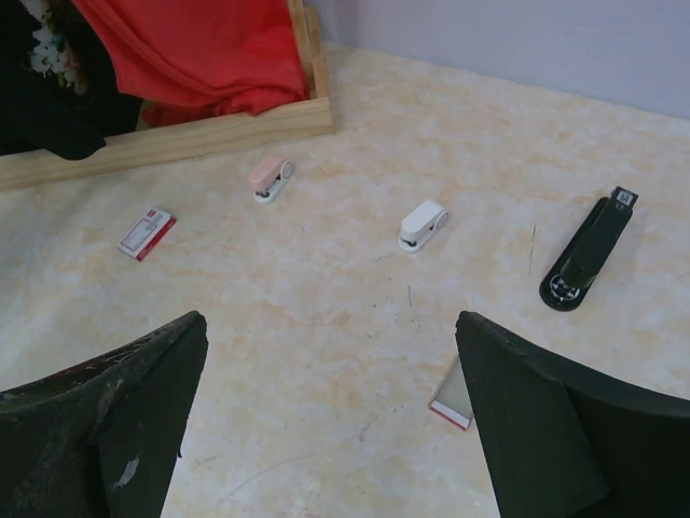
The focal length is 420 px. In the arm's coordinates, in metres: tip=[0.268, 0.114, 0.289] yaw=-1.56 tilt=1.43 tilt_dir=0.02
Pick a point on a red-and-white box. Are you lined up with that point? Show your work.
Red-and-white box: at (156, 221)
Going straight down, the gripper lands at: (368, 445)
Error right in the image ≈ -0.254 m
Error up in the image ≈ 0.259 m
Image right, in the arm's axes = (cos(yaw), sin(yaw)) = (cos(-1.56), sin(-1.56)) = (0.011, -1.000)
Image up, in the arm's axes = (-sin(yaw), cos(yaw)) = (1.000, 0.011)
Move = error right * image right + error up * image up = -0.254 * (0.011, -1.000) + 0.259 * (1.000, 0.011) = (0.256, 0.257) m
New position = tip + move = (0.268, 0.114) + (0.256, 0.257) = (0.524, 0.371) m
Distance to move = sqrt(0.256^2 + 0.257^2) = 0.363 m
Lined up (within 0.02 m)? 0.363 >= 0.02, so no
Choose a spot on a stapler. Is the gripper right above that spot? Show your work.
Stapler: at (568, 280)
Going straight down, the gripper lands at: (368, 445)
Error right in the image ≈ 0.195 m
Error up in the image ≈ 0.133 m
Image right, in the arm's axes = (cos(yaw), sin(yaw)) = (cos(-1.56), sin(-1.56)) = (0.011, -1.000)
Image up, in the arm's axes = (-sin(yaw), cos(yaw)) = (1.000, 0.011)
Move = error right * image right + error up * image up = 0.195 * (0.011, -1.000) + 0.133 * (1.000, 0.011) = (0.135, -0.194) m
New position = tip + move = (0.268, 0.114) + (0.135, -0.194) = (0.403, -0.080) m
Distance to move = sqrt(0.135^2 + (-0.194)^2) = 0.236 m
Lined up (within 0.02 m)? 0.236 >= 0.02, so no
